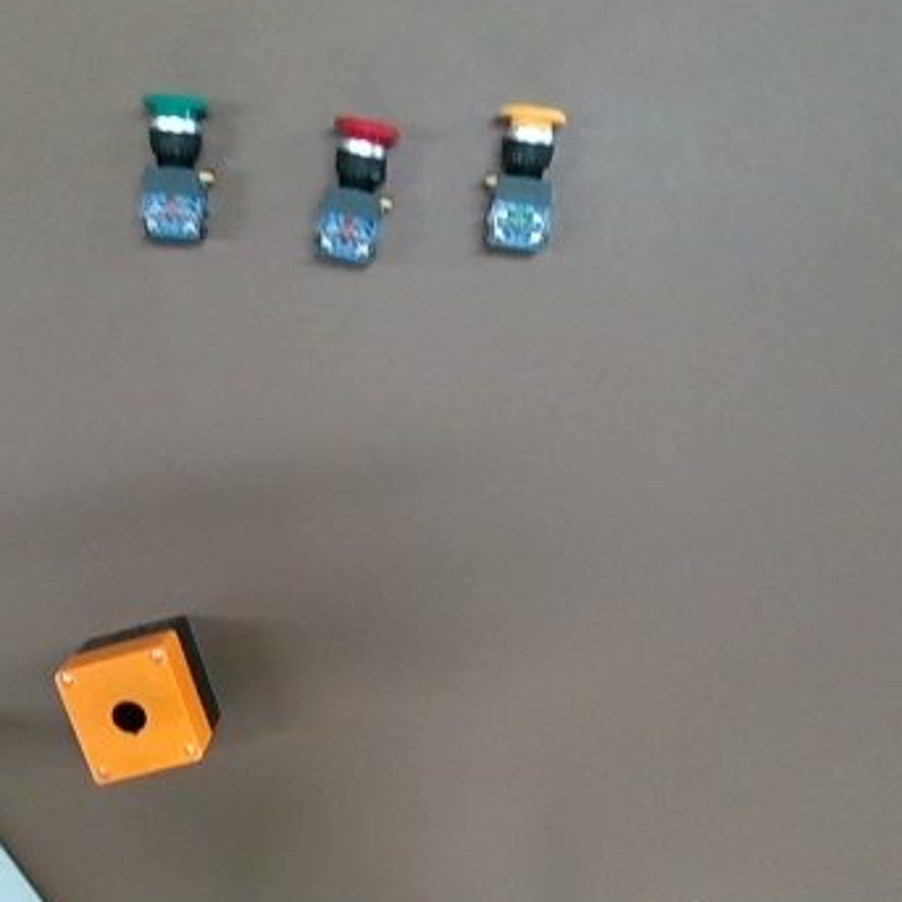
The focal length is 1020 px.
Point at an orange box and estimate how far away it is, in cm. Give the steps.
Location: (135, 687)
Edge pixels: (115, 634), (162, 768)
Span in the image = sqrt((162 - 115)^2 + (768 - 634)^2) = 142 px
True span: about 8.9 cm
Distance = focal length * true span / span in the image = 1020 * 8.9 / 142 = 63.9 cm
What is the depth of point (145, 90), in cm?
58.7
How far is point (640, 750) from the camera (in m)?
0.70
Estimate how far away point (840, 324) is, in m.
0.62
